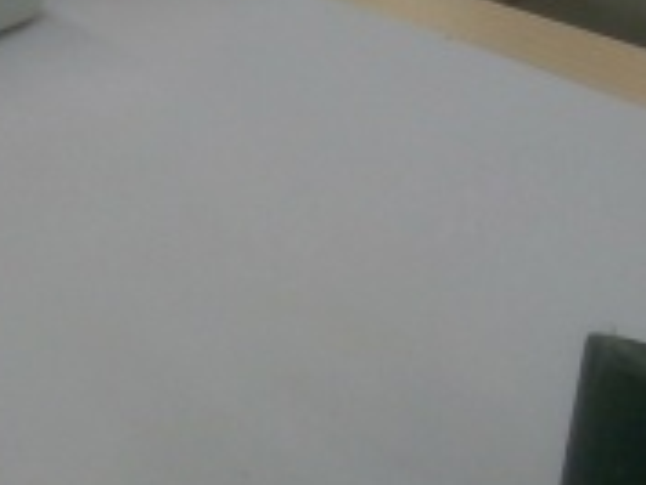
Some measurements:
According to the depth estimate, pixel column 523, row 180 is 32.9 centimetres from the camera.
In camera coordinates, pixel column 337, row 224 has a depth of 30.2 centimetres.
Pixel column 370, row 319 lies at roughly 26.4 centimetres from the camera.
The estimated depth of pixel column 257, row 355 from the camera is 24.8 centimetres.
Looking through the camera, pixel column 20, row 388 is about 23.1 centimetres away.
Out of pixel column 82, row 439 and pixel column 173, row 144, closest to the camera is pixel column 82, row 439.
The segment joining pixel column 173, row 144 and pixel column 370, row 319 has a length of 12.7 centimetres.
